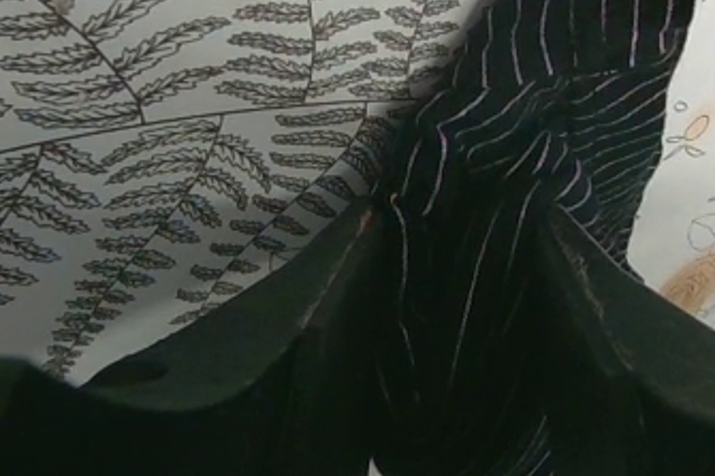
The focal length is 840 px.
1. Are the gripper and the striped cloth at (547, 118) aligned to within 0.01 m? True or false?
false
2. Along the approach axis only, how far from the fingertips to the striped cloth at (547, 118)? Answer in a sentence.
Looking down the gripper's axis, the fingertips are behind the striped cloth at (547, 118) by 0.011 m.
